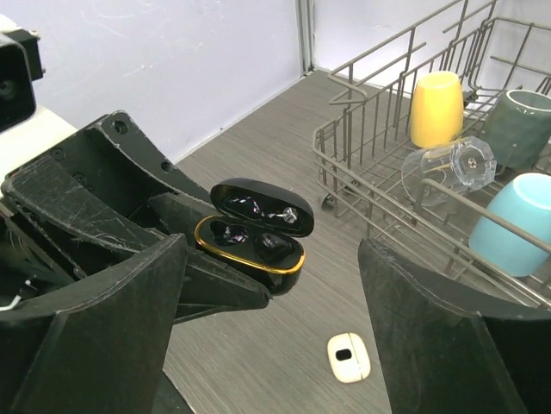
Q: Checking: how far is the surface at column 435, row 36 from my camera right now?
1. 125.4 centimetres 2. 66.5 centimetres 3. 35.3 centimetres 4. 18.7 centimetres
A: 2.
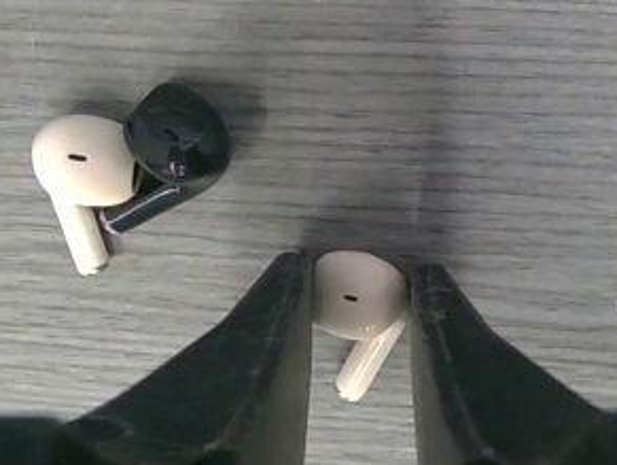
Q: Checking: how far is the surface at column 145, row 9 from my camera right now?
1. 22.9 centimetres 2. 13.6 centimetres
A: 2.
